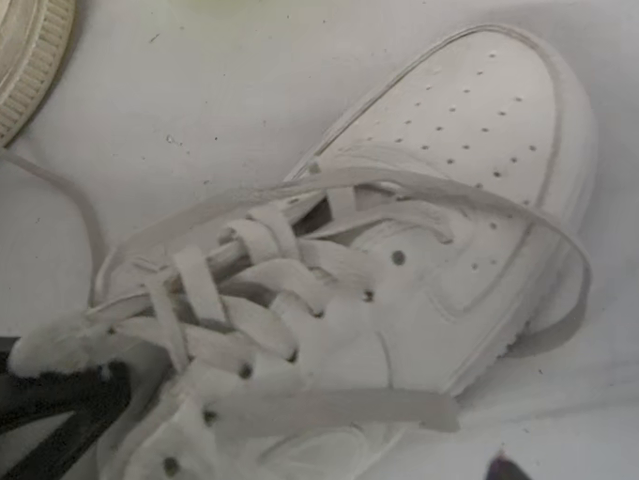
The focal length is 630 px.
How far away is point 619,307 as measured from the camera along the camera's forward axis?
0.24m

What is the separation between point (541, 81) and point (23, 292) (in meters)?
0.26

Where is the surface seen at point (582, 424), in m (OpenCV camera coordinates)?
(0.084, 0.054, 0.232)

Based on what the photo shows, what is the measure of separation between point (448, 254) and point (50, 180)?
22.9 cm

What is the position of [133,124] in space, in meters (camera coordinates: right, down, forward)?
(-0.102, -0.059, 0.328)

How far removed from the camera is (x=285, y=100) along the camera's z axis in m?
0.30

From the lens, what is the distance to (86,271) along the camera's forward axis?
313 millimetres

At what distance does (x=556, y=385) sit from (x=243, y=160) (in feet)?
0.51

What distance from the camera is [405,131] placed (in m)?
0.23

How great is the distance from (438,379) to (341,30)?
0.534ft

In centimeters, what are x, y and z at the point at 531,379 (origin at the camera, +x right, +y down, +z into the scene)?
(7.1, 4.3, 24.0)

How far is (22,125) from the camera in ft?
1.15

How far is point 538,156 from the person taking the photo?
0.22 m

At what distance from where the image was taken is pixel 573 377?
23.6cm

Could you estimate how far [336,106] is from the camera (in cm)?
29.1

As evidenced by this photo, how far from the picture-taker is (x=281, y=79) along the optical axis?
305 millimetres
